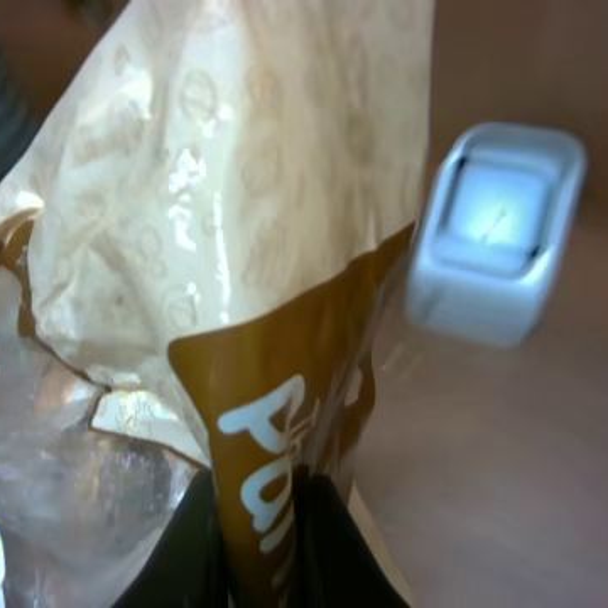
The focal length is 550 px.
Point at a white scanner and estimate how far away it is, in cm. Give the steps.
Pixel: (492, 235)
Endpoints: (463, 337), (523, 125)
Apparent size = √((523 - 463)² + (337 - 125)²) = 220 px
True size ≈ 15.8 cm
Depth = focal length × true size / apparent size = 550 × 15.8 / 220 = 39.5 cm
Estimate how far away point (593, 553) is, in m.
0.334
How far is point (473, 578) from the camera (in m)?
0.341
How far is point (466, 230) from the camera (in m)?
0.380
